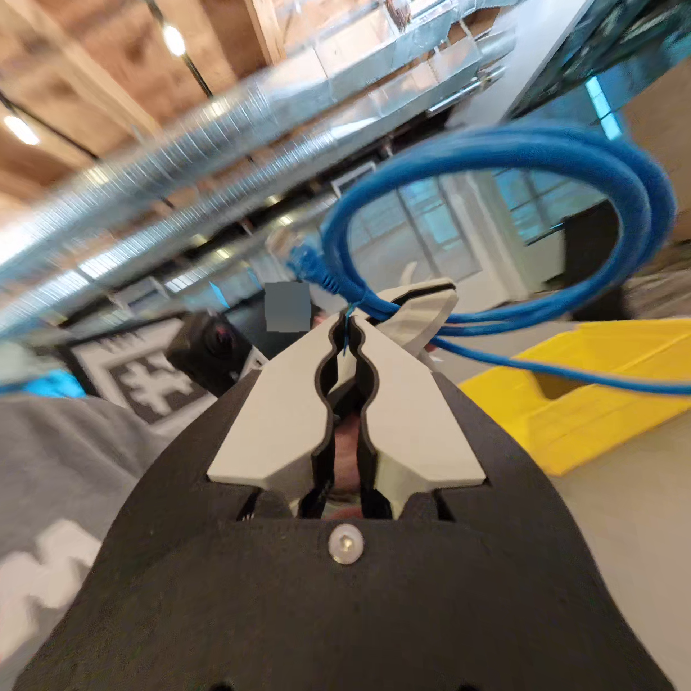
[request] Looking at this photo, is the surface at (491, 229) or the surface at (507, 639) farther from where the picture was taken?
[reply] The surface at (491, 229).
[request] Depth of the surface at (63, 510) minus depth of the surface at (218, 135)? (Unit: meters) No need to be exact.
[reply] -2.1 meters.
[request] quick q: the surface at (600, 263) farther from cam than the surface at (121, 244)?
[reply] No.
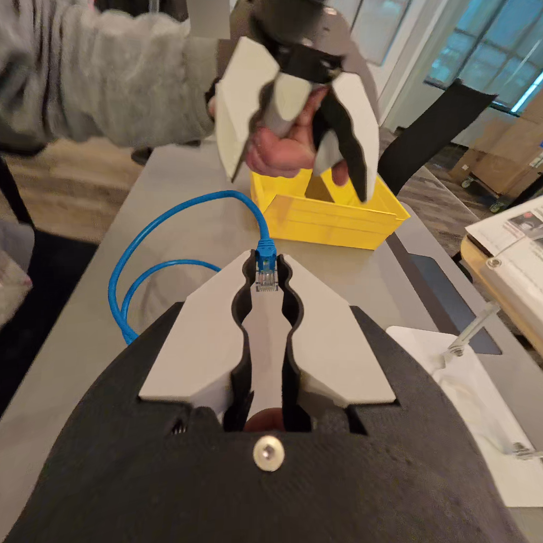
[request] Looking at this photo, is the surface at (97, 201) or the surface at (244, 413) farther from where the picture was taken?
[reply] The surface at (97, 201).
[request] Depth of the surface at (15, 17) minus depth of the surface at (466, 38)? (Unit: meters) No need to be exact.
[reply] -3.9 meters.
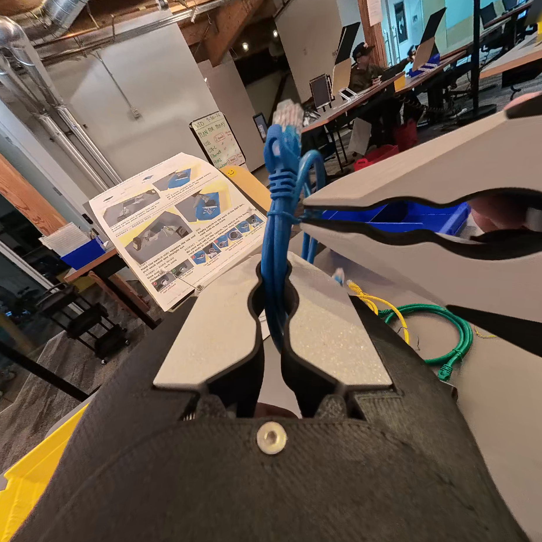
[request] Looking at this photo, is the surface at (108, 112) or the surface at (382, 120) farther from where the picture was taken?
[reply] The surface at (108, 112).
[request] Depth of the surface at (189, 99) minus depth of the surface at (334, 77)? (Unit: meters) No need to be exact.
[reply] 1.9 meters.
